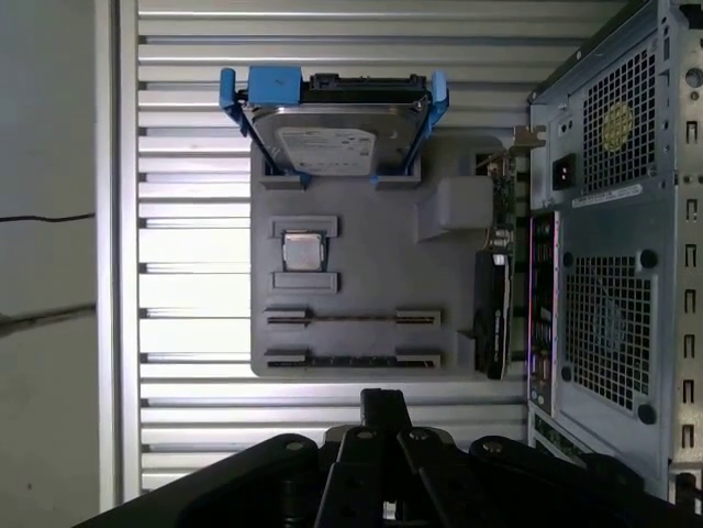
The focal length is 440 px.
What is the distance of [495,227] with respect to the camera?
0.306m

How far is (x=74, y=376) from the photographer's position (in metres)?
1.164

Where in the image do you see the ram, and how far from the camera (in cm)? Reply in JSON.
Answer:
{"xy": [352, 360], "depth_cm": 36.7}

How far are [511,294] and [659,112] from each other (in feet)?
0.439

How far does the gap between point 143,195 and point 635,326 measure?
0.376 meters

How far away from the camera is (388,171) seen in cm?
34.2

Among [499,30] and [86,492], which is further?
[86,492]

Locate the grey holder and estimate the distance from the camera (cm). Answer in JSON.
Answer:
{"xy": [374, 275], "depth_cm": 36.9}

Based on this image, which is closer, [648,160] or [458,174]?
[648,160]

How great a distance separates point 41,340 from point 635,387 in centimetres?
136.7

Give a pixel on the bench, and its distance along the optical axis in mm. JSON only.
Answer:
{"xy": [187, 131], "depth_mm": 375}

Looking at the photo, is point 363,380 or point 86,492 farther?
point 86,492

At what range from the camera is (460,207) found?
0.234 m

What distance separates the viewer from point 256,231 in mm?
367

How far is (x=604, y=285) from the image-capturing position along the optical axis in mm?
266

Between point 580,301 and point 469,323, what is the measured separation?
0.324 ft

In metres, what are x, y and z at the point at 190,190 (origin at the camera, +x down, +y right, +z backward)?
(-0.068, -0.140, -0.375)

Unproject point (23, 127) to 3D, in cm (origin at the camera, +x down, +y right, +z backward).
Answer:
(-38.0, -88.1, -115.0)

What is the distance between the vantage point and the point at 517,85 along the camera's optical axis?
0.377 m

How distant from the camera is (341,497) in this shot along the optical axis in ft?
0.263
